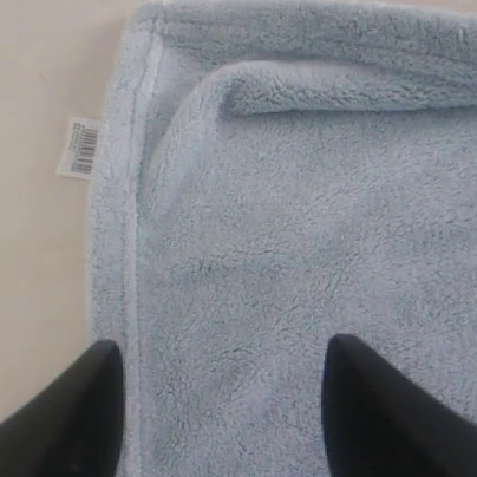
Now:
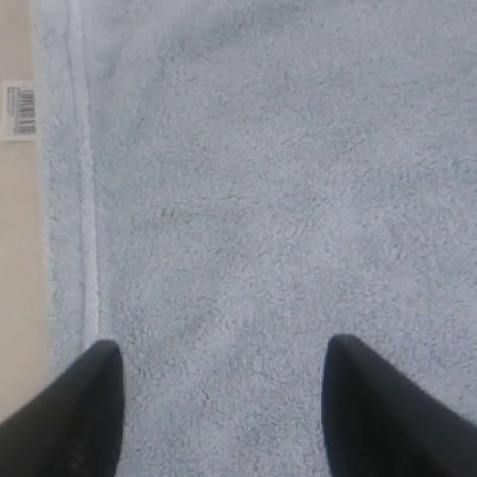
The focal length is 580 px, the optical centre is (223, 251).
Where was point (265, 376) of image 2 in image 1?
[300, 429]
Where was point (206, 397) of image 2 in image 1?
[242, 448]
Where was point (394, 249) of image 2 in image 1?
[427, 306]
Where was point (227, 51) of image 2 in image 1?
[263, 110]
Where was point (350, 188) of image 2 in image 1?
[383, 245]
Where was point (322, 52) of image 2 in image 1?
[355, 112]
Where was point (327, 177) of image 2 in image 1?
[360, 234]
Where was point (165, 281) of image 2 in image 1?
[203, 332]
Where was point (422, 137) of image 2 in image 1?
[453, 196]
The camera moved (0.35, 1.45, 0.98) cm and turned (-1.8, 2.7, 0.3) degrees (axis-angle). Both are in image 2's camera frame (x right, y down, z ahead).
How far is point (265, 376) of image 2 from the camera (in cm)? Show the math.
Same point in image 1: (300, 429)
Lens distortion: small
Corrected for the turn = (300, 429) rotated by (1.8, -2.7, -0.3) degrees = (273, 408)
Disparity in y = 408 - 376 = 32 px
Pixels from centre = 408 - 251 = 157 px
Depth = (focal length * move down - pixels from centre * move ahead) / disparity = (580 * 1.45 - 157 * 0.98) / 32 = (841 - 153.86) / 32 = 687.14 / 32 = 21.5 cm
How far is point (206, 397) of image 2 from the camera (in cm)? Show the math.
Same point in image 1: (242, 448)
Lens distortion: small
Corrected for the turn = (242, 448) rotated by (1.8, -2.7, -0.3) degrees = (216, 428)
Disparity in y = 428 - 397 = 31 px
Pixels from centre = 428 - 251 = 177 px
Depth = (focal length * move down - pixels from centre * move ahead) / disparity = (580 * 1.45 - 177 * 0.98) / 31 = (841 - 173.46) / 31 = 667.54 / 31 = 21.5 cm
